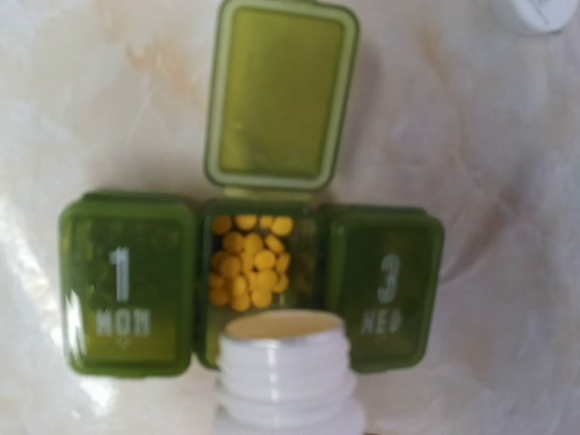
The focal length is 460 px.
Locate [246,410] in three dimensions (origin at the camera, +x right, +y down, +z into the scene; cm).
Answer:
(-0.6, 3.1, 7.2)

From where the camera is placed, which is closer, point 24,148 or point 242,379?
point 242,379

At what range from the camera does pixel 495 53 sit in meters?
0.13

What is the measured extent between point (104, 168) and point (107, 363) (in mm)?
47

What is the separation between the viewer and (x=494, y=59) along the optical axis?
12.8cm

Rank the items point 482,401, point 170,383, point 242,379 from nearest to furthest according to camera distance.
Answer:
1. point 242,379
2. point 170,383
3. point 482,401

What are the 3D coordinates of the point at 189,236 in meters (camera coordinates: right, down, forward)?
(-0.020, 0.004, 0.094)

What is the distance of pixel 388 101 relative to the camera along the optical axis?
0.12 metres

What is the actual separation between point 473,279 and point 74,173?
123 mm

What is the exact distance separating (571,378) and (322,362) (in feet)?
0.51

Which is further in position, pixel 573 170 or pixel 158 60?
pixel 573 170

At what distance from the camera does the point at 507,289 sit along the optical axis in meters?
0.15

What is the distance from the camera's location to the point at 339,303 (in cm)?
10.5

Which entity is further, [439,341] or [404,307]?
[439,341]

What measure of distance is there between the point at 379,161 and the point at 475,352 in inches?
3.11

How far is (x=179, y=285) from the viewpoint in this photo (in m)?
0.10

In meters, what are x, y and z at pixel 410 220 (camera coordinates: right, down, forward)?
(0.029, 0.001, 0.105)

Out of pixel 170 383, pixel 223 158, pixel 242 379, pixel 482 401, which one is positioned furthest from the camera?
pixel 482 401

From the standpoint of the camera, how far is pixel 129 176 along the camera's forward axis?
0.11 m

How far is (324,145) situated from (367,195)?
0.108 feet

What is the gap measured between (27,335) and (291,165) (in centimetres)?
8.4

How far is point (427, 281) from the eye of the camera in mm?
110

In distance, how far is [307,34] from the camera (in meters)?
0.09
